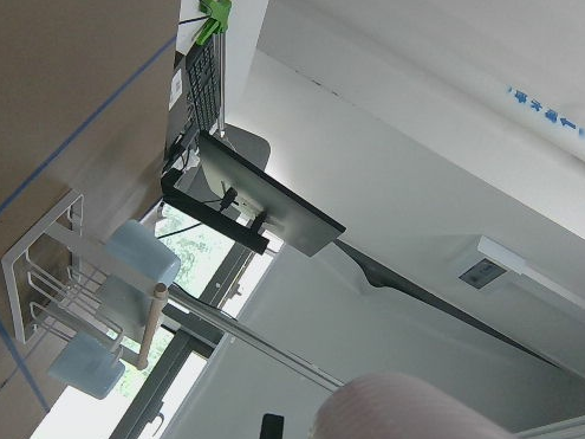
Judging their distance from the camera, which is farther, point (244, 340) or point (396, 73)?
point (396, 73)

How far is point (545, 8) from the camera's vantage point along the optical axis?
2420 mm

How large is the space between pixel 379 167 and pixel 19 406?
75.48 inches

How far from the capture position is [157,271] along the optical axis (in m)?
0.673

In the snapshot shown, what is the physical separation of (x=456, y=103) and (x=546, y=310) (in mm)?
1154

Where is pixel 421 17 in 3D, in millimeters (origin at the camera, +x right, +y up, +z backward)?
(607, 953, -2666)

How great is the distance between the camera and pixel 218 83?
1.383 m

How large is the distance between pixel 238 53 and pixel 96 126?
0.896m

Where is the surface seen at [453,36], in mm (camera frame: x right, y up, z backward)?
(761, 867, -2676)

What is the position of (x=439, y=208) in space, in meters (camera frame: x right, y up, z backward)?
(0.680, 0.048, -2.580)

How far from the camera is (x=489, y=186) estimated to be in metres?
2.344

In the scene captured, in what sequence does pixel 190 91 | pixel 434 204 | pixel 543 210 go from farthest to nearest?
pixel 434 204
pixel 543 210
pixel 190 91

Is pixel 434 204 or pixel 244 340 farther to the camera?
pixel 434 204

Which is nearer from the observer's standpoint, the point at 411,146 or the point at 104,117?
the point at 104,117

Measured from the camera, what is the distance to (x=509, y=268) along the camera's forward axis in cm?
252.9

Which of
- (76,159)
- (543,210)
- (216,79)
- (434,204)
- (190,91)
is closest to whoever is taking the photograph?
(76,159)

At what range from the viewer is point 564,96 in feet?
8.733

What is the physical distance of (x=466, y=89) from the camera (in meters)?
2.437

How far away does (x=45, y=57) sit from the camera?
1.610ft

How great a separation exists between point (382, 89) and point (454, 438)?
7.741ft

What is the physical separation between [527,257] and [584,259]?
233mm

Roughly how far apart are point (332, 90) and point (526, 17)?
929mm

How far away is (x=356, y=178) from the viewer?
2.674m
